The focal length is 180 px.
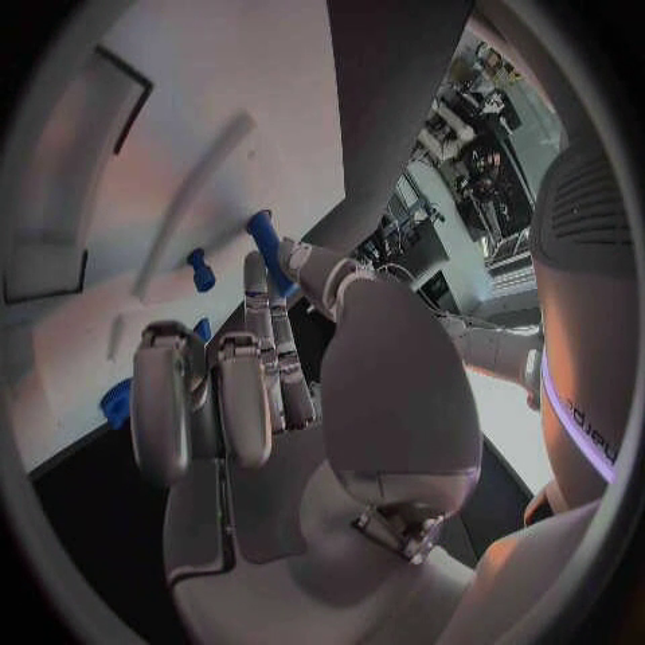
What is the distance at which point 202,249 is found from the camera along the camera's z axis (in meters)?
0.10

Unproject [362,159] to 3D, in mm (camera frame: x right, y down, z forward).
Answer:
(47, -139, 161)

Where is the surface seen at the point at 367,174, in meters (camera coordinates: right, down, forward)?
(0.063, -0.151, 0.197)

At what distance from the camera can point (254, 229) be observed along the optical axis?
0.12 m

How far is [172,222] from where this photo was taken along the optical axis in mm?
69

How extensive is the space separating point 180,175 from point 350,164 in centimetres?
15.7

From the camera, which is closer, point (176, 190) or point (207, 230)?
point (176, 190)

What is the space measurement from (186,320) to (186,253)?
0.270 ft

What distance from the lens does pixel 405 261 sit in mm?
1316

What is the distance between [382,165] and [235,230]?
20.7cm

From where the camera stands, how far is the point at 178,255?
88 mm

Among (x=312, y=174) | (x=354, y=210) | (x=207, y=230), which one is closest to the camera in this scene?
(x=207, y=230)

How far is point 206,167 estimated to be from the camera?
0.06 metres

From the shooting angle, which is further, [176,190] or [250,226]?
[250,226]

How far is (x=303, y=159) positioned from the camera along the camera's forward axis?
0.11 meters

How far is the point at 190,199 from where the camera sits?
0.225 ft

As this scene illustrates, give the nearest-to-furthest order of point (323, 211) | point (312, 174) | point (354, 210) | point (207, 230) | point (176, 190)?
point (176, 190) → point (207, 230) → point (312, 174) → point (323, 211) → point (354, 210)

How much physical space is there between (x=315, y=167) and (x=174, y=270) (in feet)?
0.40

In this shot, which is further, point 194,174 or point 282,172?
point 282,172

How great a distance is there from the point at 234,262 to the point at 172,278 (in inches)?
2.27

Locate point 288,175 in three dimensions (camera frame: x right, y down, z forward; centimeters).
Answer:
(-2.2, -8.4, 11.3)

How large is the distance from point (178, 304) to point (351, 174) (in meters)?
0.20

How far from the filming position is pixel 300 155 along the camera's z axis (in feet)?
0.34
